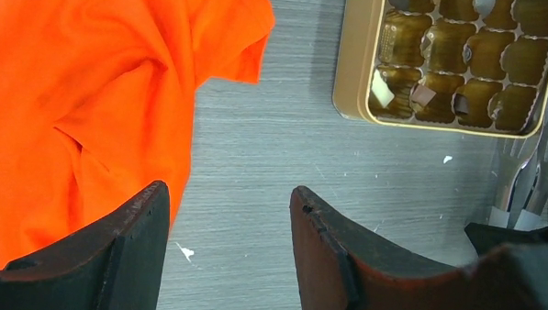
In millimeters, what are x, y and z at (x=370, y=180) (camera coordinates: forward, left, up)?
(404, -94, -25)

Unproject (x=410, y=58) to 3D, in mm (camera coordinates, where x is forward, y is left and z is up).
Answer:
(350, -116, 83)

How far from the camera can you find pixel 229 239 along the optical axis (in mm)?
369

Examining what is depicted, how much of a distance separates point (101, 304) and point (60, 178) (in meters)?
0.249

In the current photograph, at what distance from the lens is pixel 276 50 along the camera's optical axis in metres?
0.348

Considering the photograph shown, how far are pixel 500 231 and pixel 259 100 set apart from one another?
0.272m

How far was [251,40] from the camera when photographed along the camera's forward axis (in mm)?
314

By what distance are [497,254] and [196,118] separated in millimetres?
313

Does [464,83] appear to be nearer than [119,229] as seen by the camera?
No

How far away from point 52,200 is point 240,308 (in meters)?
0.203

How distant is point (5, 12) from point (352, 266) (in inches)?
11.85

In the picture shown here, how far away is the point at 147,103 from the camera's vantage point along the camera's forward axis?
28.4 centimetres

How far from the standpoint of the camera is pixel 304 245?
116mm

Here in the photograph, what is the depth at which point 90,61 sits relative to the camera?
28.4cm

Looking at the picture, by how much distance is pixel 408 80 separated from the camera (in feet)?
1.144

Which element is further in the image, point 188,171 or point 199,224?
point 199,224

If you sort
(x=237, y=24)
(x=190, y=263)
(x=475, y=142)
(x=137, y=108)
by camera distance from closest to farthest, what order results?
(x=137, y=108), (x=237, y=24), (x=190, y=263), (x=475, y=142)

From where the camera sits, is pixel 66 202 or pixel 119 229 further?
pixel 66 202

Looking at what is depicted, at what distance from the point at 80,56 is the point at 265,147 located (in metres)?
0.172

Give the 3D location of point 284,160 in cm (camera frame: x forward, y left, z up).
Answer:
(37.1, -0.8, -0.5)

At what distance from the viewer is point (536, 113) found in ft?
1.244

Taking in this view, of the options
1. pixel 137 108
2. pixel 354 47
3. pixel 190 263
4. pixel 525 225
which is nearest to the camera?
pixel 137 108

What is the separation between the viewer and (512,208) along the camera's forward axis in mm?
467
